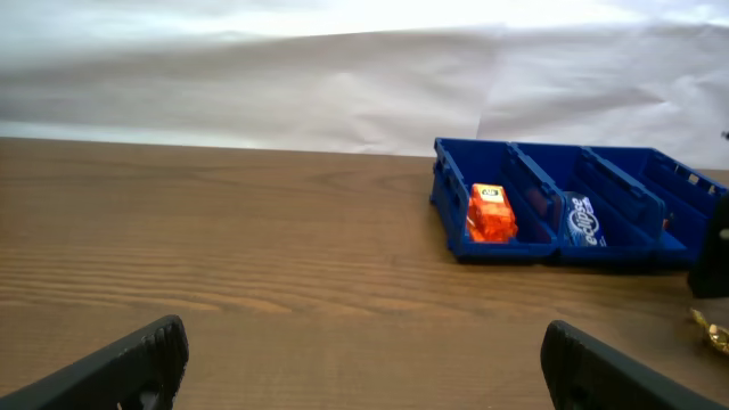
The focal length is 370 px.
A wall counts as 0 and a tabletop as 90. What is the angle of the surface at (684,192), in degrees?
Approximately 2 degrees
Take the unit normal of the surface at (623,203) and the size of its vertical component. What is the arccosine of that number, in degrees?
Approximately 90 degrees
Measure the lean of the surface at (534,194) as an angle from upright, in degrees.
Approximately 1 degree
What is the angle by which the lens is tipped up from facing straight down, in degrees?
Approximately 59 degrees
